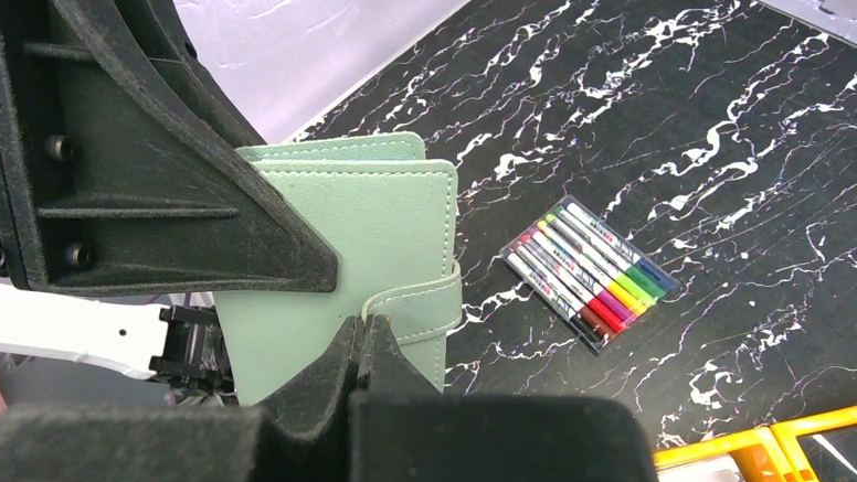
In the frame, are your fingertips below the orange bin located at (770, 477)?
No.

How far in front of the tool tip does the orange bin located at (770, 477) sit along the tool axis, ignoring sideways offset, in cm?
2 centimeters.

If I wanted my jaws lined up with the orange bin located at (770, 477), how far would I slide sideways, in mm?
285 millimeters to the right.

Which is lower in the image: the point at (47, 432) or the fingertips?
The point at (47, 432).

